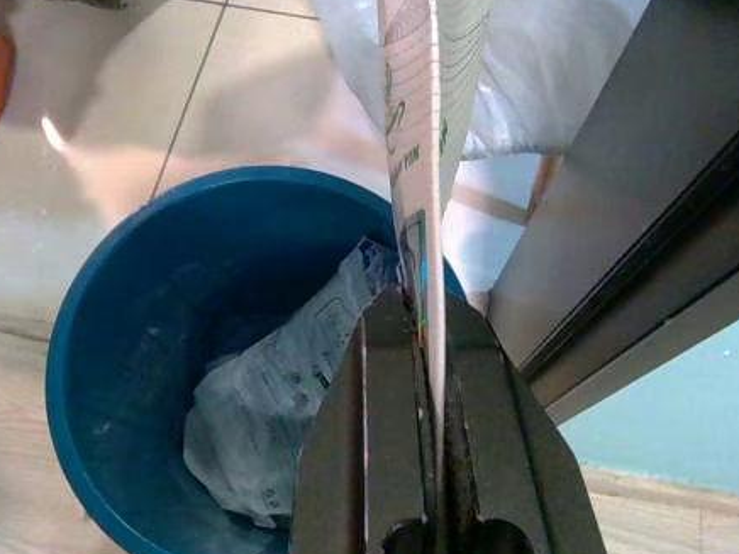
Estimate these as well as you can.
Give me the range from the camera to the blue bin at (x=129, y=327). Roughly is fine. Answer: 56 cm.
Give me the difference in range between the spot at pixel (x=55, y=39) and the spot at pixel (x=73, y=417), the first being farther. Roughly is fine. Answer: 47 cm.
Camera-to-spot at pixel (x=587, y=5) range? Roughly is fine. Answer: 48 cm.
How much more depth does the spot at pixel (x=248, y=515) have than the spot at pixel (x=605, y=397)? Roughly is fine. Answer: 25 cm.
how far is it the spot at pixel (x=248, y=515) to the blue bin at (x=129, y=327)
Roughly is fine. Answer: 25 cm.
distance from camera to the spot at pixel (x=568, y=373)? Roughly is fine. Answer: 45 cm.
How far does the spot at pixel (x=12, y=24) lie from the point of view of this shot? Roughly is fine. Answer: 94 cm.
